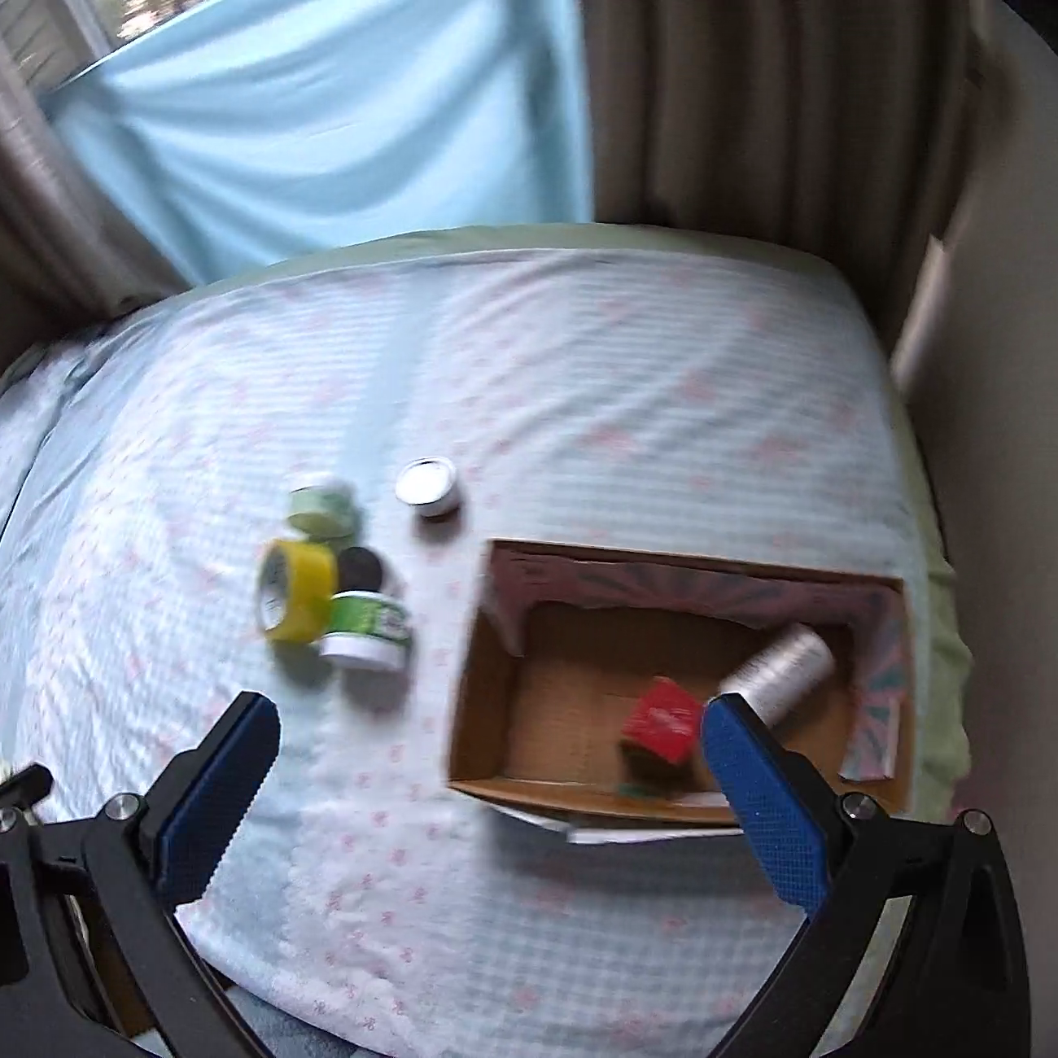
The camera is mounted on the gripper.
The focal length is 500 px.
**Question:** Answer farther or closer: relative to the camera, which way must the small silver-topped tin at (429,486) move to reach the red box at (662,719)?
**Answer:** closer

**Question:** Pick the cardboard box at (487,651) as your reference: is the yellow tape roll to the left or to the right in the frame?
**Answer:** left

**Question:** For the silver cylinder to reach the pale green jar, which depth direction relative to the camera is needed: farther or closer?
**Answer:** farther

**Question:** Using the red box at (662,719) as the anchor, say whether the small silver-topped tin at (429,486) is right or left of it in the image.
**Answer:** left

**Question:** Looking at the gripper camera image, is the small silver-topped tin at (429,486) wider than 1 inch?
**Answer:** yes

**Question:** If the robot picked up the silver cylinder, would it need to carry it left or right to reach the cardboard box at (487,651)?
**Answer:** left

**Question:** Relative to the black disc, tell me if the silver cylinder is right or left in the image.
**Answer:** right

